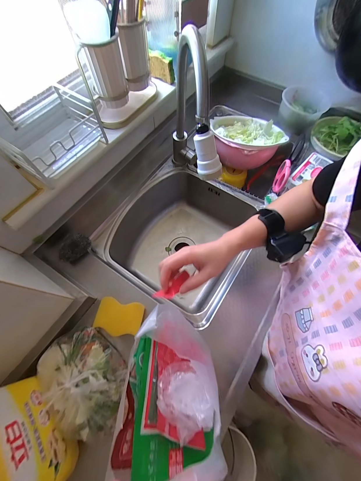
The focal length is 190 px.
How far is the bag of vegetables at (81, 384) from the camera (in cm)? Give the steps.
Edge pixels: (83, 328), (83, 442)
Actual size ≈ 21.8 cm
Apparent size = 442 - 328 = 114 px
Depth = focal length × actual size / apparent size = 190 × 21.8 / 114 = 36.3 cm
